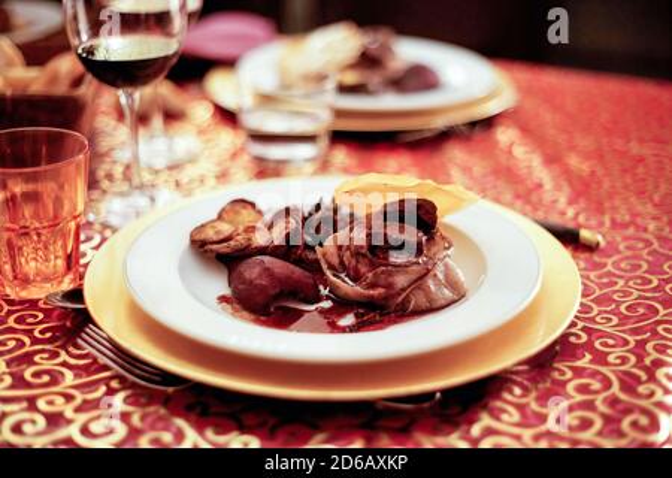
Question: Compute the depth of the background plate at <432, 54> in camera coordinates. Answer in centimeters. Round it. Leave out the unit.
Answer: 144

Question: Compute the depth of the yellow charger plate at <335, 378> in camera coordinates. Answer in centimeters. Round it. Leave out the unit.
Answer: 77

Question: Compute the depth of the meat slice at <392, 268> in camera coordinates. Answer in centimeters. Round it. Leave out the unit.
Answer: 84

